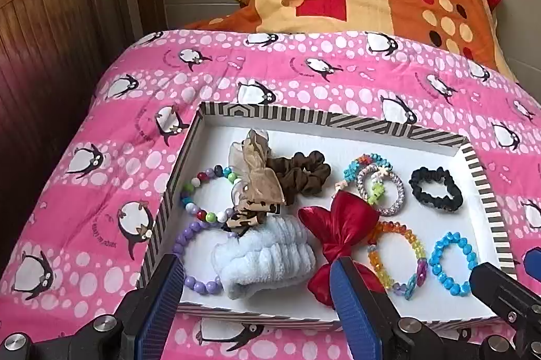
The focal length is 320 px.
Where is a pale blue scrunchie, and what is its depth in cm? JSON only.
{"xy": [264, 257], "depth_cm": 21.8}
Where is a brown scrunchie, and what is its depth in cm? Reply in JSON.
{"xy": [301, 171], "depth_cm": 30.3}
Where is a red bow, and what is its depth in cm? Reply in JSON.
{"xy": [337, 234], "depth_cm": 26.4}
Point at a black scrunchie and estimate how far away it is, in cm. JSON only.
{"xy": [437, 187], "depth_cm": 32.4}
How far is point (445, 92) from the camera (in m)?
0.413
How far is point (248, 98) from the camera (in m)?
0.403
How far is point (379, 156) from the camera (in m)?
0.337
